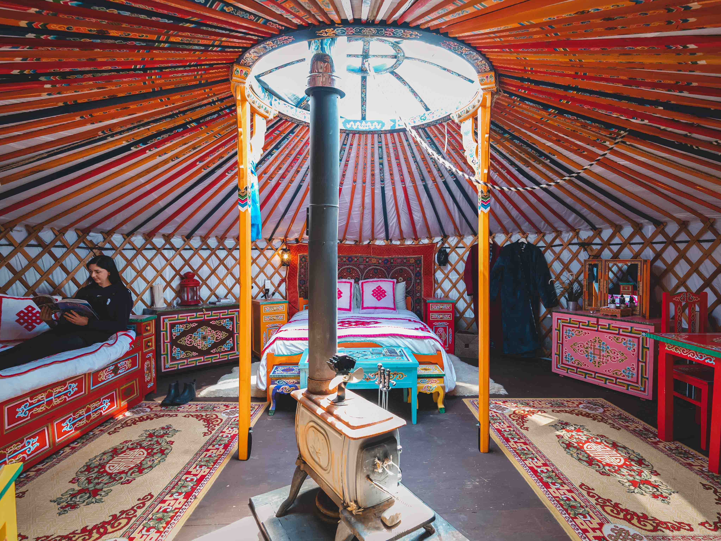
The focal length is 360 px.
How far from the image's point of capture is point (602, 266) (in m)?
3.68

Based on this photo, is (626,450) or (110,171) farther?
(110,171)

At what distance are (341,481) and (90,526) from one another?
1.29 m

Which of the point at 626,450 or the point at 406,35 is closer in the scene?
the point at 406,35

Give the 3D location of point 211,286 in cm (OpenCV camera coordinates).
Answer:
(-194, 21, 470)

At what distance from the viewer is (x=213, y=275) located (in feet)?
15.5

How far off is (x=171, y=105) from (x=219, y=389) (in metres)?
2.52

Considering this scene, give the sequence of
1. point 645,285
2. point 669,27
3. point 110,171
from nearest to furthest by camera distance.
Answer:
point 669,27 < point 110,171 < point 645,285

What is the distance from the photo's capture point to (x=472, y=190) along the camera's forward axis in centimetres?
388

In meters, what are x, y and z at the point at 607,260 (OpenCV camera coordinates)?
(2.55, -0.10, 3.61)

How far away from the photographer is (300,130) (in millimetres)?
2864

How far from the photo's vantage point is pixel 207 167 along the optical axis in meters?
3.05

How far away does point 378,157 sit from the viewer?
338 centimetres

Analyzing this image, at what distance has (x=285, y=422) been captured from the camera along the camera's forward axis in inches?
111

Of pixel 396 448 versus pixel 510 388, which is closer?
pixel 396 448

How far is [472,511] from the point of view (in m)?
1.76

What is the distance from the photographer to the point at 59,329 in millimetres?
2733

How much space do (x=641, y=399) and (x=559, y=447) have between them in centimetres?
145

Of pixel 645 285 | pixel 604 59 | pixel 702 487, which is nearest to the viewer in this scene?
pixel 604 59

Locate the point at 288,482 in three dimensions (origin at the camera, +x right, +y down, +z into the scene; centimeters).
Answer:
(-41, 119, 202)

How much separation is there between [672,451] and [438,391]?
1546mm

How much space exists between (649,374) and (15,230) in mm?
5686

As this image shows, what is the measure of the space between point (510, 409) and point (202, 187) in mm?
3471
